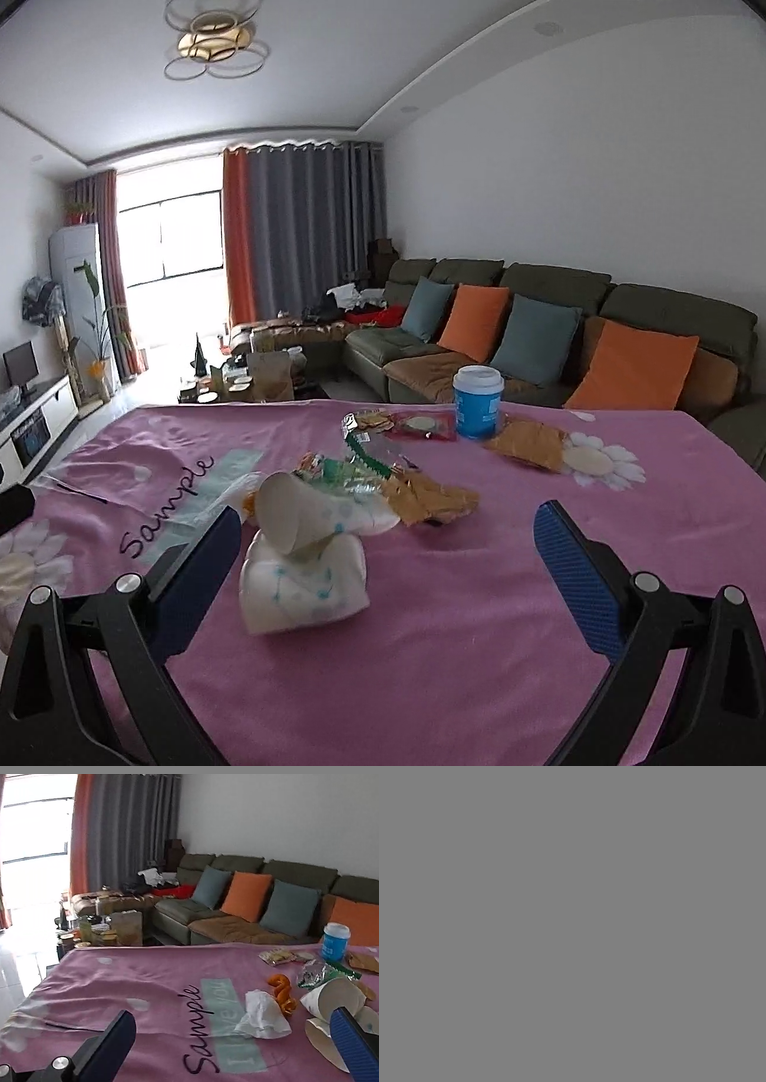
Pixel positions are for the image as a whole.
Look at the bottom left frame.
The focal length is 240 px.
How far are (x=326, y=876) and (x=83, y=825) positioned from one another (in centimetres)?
327.2

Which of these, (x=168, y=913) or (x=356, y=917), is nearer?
(x=356, y=917)

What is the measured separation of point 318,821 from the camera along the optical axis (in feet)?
5.51

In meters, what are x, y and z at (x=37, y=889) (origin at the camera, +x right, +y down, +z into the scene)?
(-2.495, -0.636, 3.318)

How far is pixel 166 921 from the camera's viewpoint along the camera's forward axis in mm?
2211

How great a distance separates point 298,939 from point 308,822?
1111 mm

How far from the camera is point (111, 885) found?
363.1cm

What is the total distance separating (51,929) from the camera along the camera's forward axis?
9.787ft

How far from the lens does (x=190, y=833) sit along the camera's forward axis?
3490 millimetres

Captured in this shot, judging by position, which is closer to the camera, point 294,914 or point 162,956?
point 162,956

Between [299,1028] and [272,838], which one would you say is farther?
[272,838]

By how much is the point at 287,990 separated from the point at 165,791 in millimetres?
4082

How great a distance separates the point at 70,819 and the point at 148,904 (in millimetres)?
2060

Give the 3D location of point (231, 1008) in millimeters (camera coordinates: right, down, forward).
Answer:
(53, 106, 303)

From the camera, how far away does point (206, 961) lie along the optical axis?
0.44 m

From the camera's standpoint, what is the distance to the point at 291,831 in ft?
6.36

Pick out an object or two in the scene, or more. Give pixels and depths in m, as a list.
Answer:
- pink flowered cloth (136, 986): 0.346 m
- upright blue cup (336, 942): 0.403 m
- cluttered coffee table (104, 928): 1.204 m
- green sofa (299, 874): 1.718 m
- crumpled white tissue (262, 1014): 0.246 m

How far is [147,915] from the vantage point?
2490 millimetres
